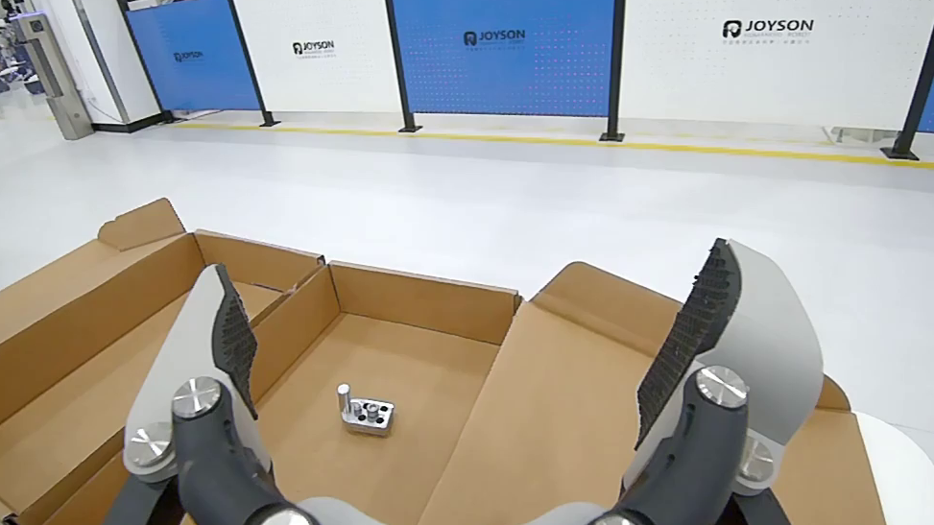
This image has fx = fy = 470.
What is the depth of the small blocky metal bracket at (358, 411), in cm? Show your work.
Actual size ~ 4.8 cm
Endpoints: (338, 403), (391, 424)
Apparent size = sqrt((391 - 338)**2 + (424 - 403)**2) = 57 px
Depth = focal length * actual size / apparent size = 470 * 4.8 / 57 = 39.6 cm
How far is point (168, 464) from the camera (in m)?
0.08
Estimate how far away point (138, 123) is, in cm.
414.3
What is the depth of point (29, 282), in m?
0.60
